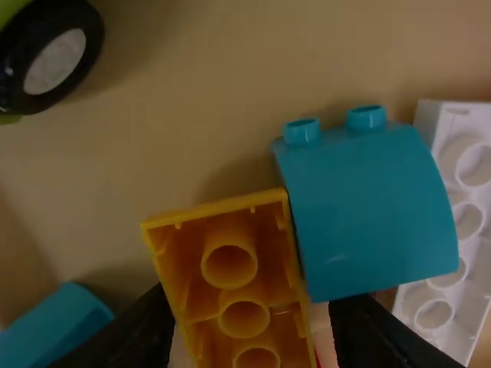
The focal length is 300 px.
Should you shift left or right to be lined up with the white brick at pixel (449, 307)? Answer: Right
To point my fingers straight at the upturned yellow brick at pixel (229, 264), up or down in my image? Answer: Up
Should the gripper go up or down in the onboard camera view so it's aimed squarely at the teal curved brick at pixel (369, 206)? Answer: Up
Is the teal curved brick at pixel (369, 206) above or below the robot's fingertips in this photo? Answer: Above
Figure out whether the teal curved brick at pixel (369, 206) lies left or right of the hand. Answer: Right
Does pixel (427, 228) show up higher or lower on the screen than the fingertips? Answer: Higher
